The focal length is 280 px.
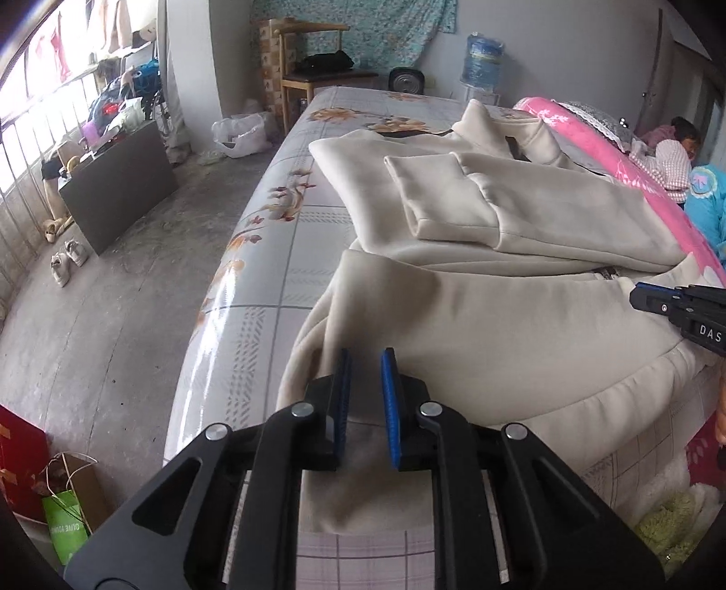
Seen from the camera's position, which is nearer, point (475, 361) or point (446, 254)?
point (475, 361)

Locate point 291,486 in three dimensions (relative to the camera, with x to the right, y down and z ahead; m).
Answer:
(-0.017, 0.045, 0.051)

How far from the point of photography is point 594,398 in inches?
4.53

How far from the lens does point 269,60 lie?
1192 millimetres

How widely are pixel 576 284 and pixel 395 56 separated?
1.98 meters

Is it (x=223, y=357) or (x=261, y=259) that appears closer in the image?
(x=223, y=357)

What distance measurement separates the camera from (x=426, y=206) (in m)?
0.19

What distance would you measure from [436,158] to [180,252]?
0.95 metres

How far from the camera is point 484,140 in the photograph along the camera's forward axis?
11.60 inches

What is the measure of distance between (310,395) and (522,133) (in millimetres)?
449

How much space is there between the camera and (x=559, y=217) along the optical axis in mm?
217

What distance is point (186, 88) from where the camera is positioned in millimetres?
1020

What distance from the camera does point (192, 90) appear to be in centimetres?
103.7

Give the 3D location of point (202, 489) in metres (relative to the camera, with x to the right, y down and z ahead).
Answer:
(-0.038, 0.047, 0.044)

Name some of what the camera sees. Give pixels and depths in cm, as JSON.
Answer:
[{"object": "floral bed sheet", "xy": [290, 218], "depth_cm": 20.7}]

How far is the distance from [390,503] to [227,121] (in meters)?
1.63

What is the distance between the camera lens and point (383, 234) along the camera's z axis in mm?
169

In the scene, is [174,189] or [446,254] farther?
[174,189]
